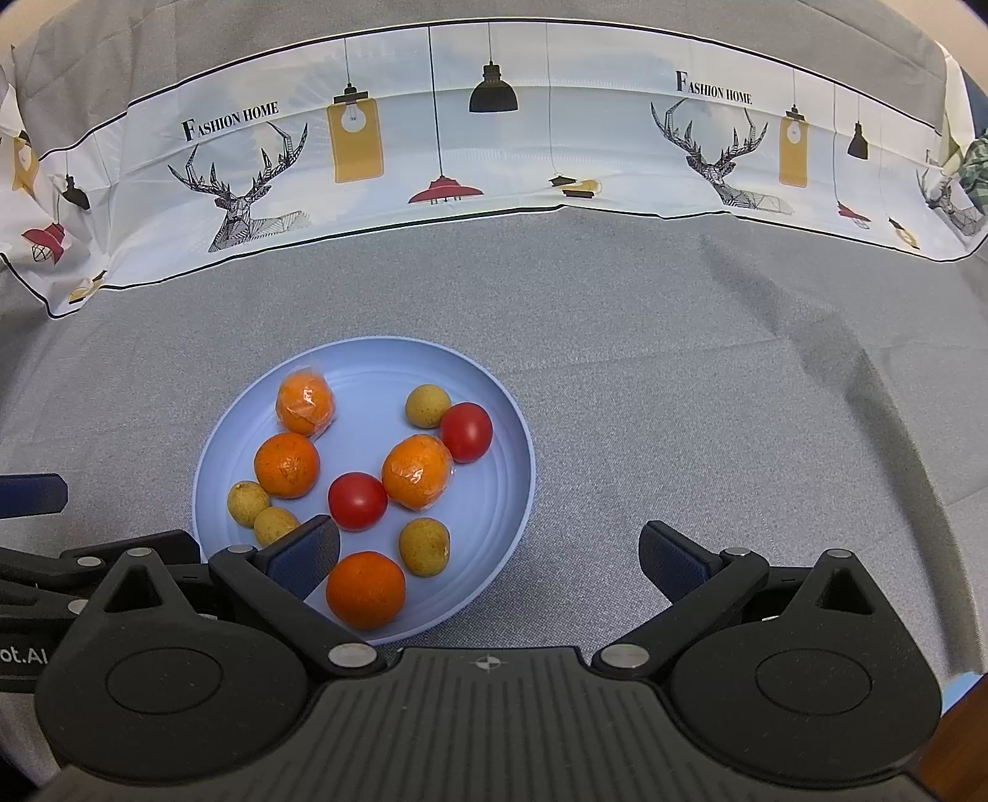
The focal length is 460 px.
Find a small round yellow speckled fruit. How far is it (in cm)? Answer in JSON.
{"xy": [423, 541], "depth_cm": 21.9}
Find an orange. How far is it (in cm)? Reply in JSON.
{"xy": [286, 461], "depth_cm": 23.8}
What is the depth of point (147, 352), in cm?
33.8
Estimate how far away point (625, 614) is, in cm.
21.6
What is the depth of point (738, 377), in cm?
31.3
